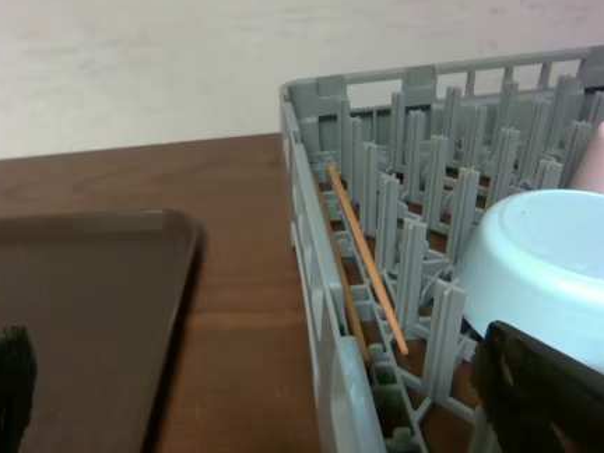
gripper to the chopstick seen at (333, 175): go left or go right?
right
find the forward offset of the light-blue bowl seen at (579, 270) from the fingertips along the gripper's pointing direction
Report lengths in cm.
about 10.0 centimeters
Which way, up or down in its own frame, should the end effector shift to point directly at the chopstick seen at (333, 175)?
down
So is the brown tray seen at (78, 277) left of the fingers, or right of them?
left
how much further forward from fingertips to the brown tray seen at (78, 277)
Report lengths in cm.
about 25.8 centimeters
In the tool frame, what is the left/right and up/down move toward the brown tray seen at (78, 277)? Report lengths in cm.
left by 14.9 centimeters, down by 15.5 centimeters
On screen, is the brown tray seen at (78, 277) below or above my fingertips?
above
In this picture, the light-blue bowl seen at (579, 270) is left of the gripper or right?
right
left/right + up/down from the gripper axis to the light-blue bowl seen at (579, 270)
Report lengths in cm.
right by 14.9 centimeters, down by 4.2 centimeters
